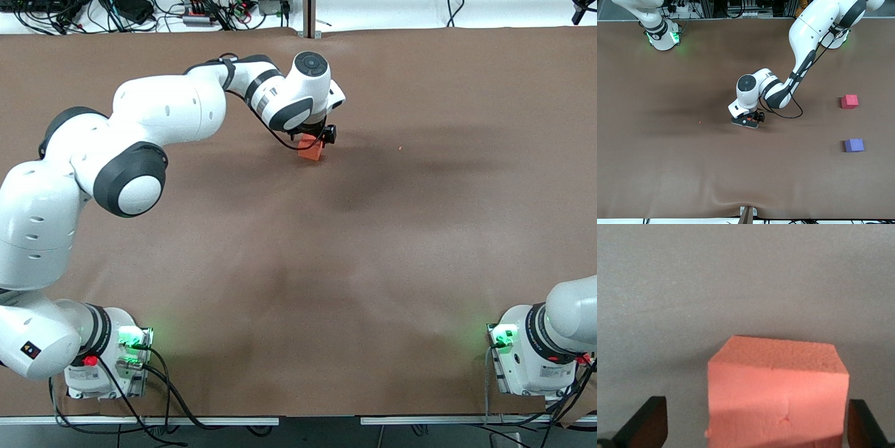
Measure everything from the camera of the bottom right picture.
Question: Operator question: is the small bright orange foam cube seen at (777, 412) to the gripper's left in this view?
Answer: nope

